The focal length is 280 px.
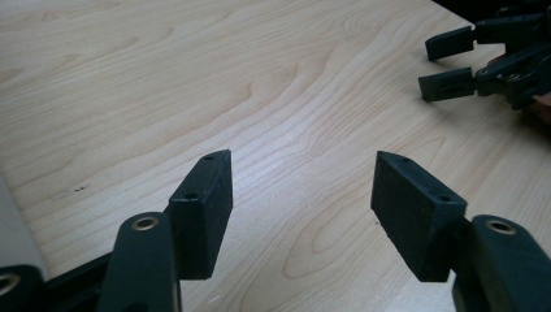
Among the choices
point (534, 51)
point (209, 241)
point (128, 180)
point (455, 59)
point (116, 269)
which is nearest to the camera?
point (116, 269)

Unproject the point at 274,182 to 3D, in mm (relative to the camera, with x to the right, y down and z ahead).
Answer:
(-1, 17, 181)

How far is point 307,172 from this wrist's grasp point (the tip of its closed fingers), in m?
0.077

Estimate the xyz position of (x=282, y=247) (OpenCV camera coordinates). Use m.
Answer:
(0.004, 0.051, 0.158)

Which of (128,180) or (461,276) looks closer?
(461,276)

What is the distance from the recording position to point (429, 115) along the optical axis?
0.807 ft

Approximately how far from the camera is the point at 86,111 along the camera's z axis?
0.188m

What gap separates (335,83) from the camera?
0.814ft

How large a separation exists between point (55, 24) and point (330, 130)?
0.796ft

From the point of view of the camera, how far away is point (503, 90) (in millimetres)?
203

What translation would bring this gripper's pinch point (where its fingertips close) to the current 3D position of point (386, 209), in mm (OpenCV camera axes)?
(26, 10, -23)

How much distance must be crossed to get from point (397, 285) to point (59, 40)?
29.7 cm

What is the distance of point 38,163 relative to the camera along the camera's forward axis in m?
0.162

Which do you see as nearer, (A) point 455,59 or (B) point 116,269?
(B) point 116,269

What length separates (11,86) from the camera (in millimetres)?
189

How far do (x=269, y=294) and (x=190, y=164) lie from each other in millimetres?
90

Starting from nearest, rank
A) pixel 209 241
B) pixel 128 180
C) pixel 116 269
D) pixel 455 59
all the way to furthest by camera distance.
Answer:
pixel 116 269, pixel 209 241, pixel 128 180, pixel 455 59

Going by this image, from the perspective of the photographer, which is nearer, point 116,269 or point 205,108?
point 116,269

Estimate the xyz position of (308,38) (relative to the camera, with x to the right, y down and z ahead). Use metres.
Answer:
(0.033, -0.118, 0.283)

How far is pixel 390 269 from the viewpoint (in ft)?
0.528

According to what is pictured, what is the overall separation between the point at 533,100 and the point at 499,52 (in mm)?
142

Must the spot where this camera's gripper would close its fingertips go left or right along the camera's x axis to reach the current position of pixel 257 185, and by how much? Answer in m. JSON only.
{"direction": "left", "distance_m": 0.021}

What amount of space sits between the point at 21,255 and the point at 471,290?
0.172 m

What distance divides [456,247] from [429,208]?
11 mm

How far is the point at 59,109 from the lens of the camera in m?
0.185

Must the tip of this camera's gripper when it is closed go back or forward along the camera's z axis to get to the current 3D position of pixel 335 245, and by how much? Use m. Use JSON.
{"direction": "forward", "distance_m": 0.051}

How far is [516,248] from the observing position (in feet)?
0.185
